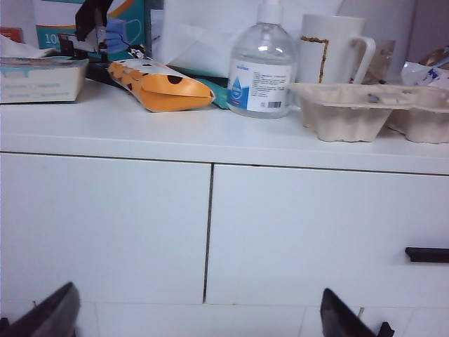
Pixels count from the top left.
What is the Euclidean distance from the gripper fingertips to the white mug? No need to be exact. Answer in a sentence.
Measured from the fingertips, the white mug is 16 in away.

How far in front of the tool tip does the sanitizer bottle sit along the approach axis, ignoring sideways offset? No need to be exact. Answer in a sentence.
In the pointing direction, the distance still to close between the jaws and the sanitizer bottle is 12 in.

